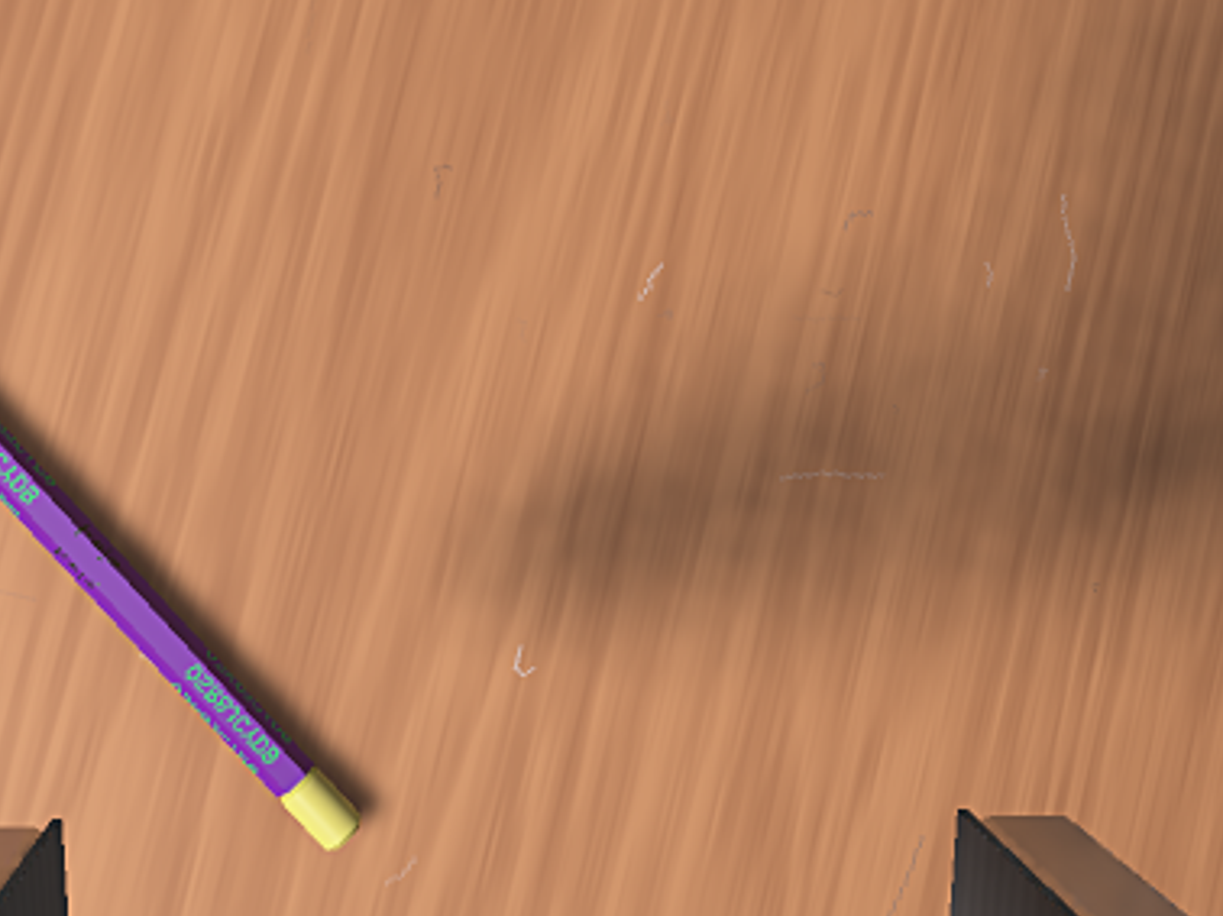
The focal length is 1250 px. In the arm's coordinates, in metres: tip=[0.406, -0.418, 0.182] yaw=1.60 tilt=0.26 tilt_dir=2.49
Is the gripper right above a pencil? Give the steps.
Pencil: pixel (88, 558)
Where the gripper would land: (379, 735)
Error right in the image ≈ -0.048 m
Error up in the image ≈ 0.031 m
Image right, in the arm's axes = (cos(yaw), sin(yaw)) = (cos(1.60), sin(1.60)) = (-0.029, 1.000)
Image up, in the arm's axes = (-sin(yaw), cos(yaw)) = (-1.000, -0.029)
Move = error right × image right + error up × image up = -0.048 × (-0.029, 1.000) + 0.031 × (-1.000, -0.029) = (-0.030, -0.049) m
New position = tip + move = (0.406, -0.418) + (-0.030, -0.049) = (0.376, -0.467) m
Distance to move = √((-0.030)² + (-0.049)²) = 0.057 m
Lined up (within 0.02 m)? 0.057 ≥ 0.02, so no
